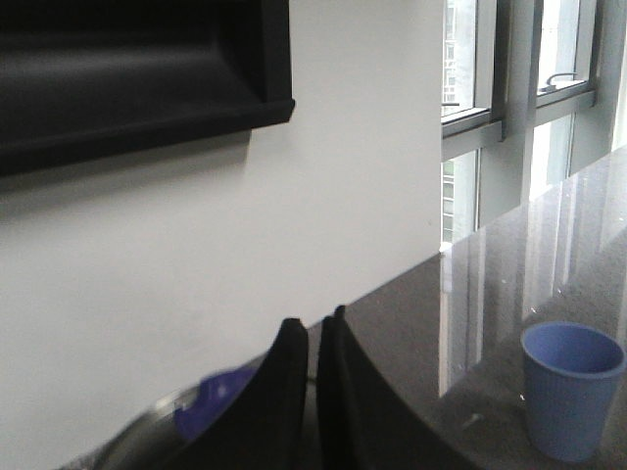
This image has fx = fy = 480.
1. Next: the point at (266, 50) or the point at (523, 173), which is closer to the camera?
The point at (266, 50).
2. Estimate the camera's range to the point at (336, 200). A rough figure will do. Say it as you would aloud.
Sixty-four centimetres.
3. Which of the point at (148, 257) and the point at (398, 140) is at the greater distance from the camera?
The point at (398, 140).
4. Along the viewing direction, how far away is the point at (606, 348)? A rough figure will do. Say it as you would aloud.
Forty-three centimetres.
